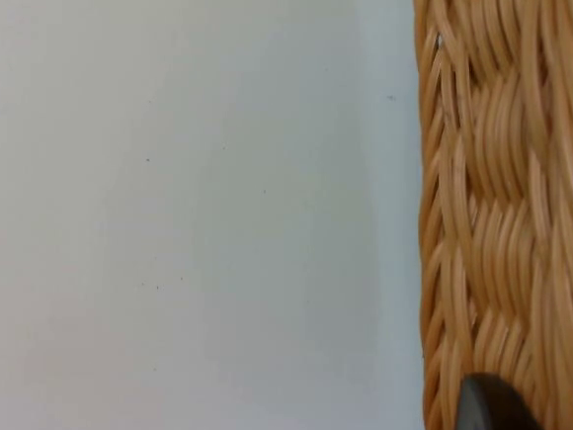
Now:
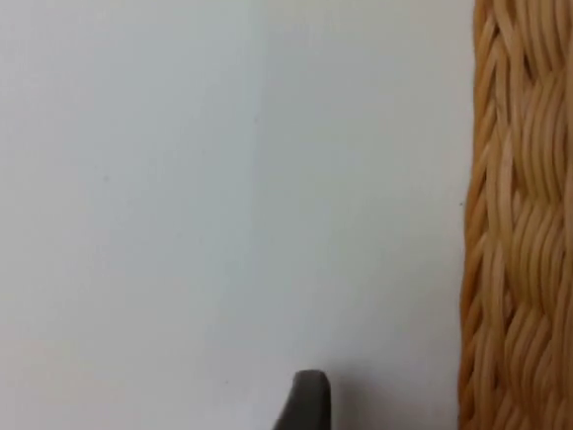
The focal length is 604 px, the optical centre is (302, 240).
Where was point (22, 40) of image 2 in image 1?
out of view
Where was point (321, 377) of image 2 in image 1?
on the gripper
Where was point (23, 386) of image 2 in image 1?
out of view
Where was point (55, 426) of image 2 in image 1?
out of view
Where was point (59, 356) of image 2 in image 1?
out of view
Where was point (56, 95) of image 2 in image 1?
out of view
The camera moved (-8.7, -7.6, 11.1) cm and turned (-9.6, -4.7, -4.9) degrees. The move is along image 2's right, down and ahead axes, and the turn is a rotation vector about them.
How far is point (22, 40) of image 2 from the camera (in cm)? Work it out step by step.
In image 1: out of view, so can't triangulate
Estimated depth ≈ 12.1 cm
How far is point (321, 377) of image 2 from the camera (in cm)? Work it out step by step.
In image 1: it moves with the camera, so can't triangulate
Estimated depth ≈ 11.4 cm
